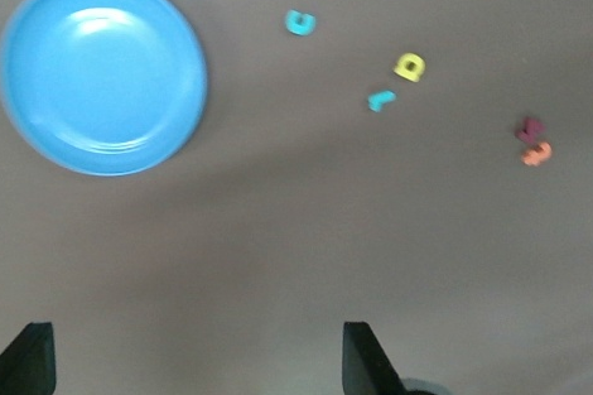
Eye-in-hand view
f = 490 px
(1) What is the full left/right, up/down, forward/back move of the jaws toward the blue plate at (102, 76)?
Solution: Roughly 12.0cm to the left, 10.5cm up and 33.9cm forward.
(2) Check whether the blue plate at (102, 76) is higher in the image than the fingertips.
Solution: Yes.
